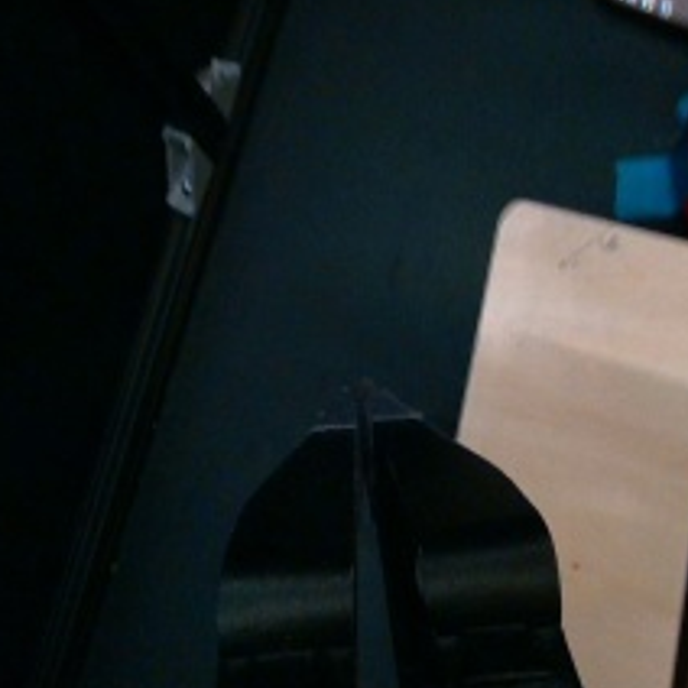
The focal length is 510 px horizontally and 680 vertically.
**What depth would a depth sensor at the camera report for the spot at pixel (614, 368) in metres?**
The spot at pixel (614, 368) sits about 0.171 m away.

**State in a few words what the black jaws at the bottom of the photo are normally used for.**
Gripping and picking up objects

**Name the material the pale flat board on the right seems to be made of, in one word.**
Wood

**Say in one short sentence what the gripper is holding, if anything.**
The gripper isn't holding anything.

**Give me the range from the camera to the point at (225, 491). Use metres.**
0.339 m.

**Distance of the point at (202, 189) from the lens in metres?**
It's 0.369 m away.

